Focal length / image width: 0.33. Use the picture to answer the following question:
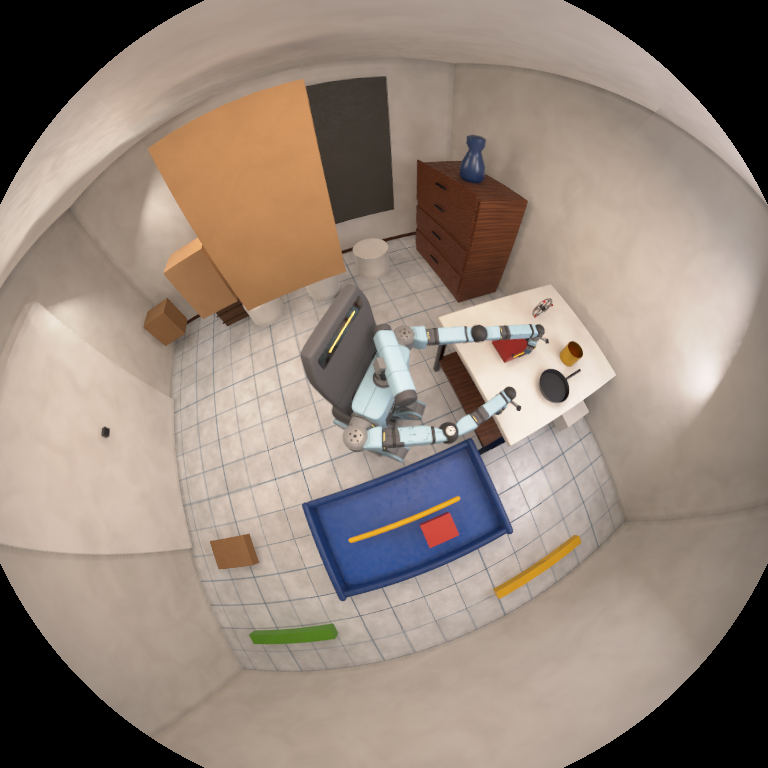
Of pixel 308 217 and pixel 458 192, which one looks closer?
pixel 308 217

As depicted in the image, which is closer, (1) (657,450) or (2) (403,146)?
(1) (657,450)

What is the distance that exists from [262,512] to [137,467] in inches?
55.89

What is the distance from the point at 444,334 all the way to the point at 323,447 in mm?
1568

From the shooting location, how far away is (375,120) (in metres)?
1.72

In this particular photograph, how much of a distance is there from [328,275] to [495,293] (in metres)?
2.11

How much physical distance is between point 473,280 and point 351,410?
7.191 ft

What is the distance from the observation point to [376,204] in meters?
2.79

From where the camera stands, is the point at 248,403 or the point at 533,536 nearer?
the point at 533,536

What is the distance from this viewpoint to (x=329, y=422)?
237.3 centimetres

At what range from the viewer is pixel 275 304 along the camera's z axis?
109.71 inches

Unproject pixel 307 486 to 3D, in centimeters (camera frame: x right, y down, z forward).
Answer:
(-69.8, 93.6, 213.3)

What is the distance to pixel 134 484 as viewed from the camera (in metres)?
1.47

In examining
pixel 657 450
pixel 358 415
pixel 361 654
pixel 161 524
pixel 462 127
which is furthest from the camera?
pixel 462 127

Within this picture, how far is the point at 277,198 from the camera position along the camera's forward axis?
1252 millimetres

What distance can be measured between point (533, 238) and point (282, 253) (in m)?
2.35

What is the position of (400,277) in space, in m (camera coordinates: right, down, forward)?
(0.212, -1.371, 3.092)

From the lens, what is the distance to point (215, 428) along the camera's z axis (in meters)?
2.41

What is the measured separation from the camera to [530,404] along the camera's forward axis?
4.918 feet

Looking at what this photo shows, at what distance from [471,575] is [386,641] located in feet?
3.34

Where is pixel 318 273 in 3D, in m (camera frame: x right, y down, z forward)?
(-0.551, -0.930, 1.965)

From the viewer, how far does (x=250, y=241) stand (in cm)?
143.9

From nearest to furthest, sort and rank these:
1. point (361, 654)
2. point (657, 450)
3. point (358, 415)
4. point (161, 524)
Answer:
1. point (358, 415)
2. point (657, 450)
3. point (361, 654)
4. point (161, 524)
